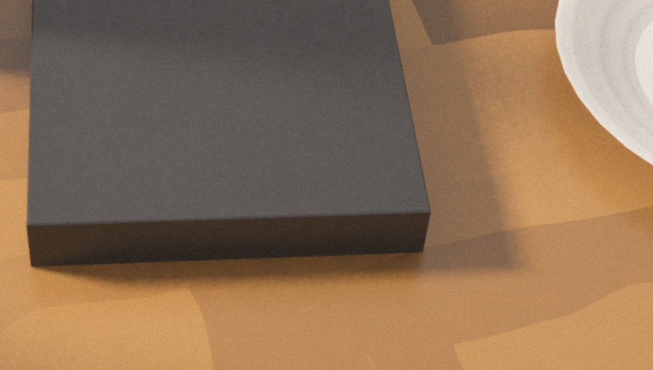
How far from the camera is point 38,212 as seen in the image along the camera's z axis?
0.729 meters

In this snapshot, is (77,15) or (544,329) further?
(77,15)

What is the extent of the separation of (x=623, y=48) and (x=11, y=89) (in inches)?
13.60

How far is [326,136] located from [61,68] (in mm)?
144

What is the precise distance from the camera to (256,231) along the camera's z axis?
0.746 m

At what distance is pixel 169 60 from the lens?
0.803m

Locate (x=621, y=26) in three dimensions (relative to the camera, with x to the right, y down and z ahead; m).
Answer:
(0.171, -0.092, 0.886)

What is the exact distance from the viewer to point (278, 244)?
2.479 ft

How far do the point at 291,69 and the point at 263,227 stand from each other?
103 mm

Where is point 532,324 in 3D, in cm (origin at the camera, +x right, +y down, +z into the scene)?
(10.1, 6.8, 75.0)

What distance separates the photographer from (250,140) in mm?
770

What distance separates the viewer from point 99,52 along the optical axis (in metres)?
0.803

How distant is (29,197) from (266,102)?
0.133 meters

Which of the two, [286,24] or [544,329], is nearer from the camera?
[544,329]

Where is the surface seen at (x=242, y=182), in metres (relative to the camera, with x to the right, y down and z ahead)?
(-0.042, -0.001, 0.751)

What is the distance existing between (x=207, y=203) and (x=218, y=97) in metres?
0.072

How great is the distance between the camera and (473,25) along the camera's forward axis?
2.916ft

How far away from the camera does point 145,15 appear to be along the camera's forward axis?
0.824 m

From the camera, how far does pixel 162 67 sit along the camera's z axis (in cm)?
79.9

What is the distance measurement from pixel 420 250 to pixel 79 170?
0.175 metres
